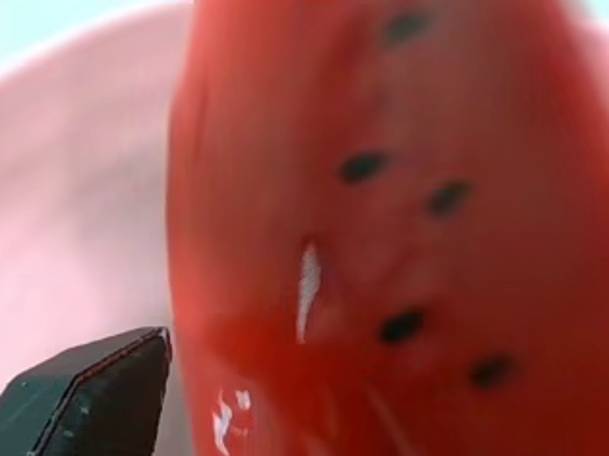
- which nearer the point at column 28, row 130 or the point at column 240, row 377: point at column 240, row 377
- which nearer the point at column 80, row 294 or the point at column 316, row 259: point at column 316, row 259
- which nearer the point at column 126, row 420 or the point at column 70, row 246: point at column 126, row 420
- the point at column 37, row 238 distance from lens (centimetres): 13.5
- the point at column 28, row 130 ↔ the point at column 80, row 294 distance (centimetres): 3.2
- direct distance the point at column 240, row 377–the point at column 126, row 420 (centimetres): 1.4
